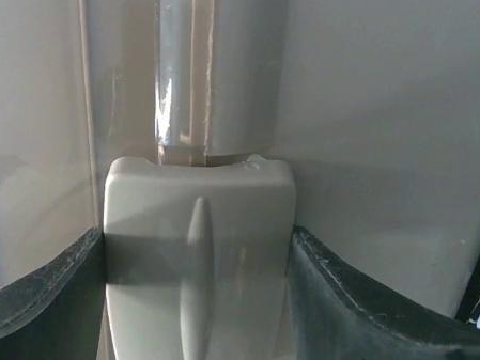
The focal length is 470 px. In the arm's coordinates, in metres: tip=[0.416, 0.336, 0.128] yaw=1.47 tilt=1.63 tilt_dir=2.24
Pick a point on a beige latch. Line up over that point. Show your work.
Beige latch: at (199, 277)
Going straight down, the gripper lands at: (366, 245)
Offset right in the picture ≈ -0.011 m
Offset up in the picture ≈ -0.013 m
Picture right, in the arm's axes = (cos(yaw), sin(yaw)) = (cos(1.47), sin(1.47)) = (0.101, 0.995)
Picture up, in the arm's axes = (-sin(yaw), cos(yaw)) = (-0.995, 0.101)
Move = offset right * picture right + offset up * picture up = -0.011 * (0.101, 0.995) + (-0.013) * (-0.995, 0.101) = (0.012, -0.012) m
Goal = tip + move = (0.416, 0.336) + (0.012, -0.012) = (0.428, 0.324) m
Distance to move = sqrt(0.012^2 + (-0.012)^2) = 0.017 m
Already lined up (within 0.02 m)? 0.017 < 0.02, so yes
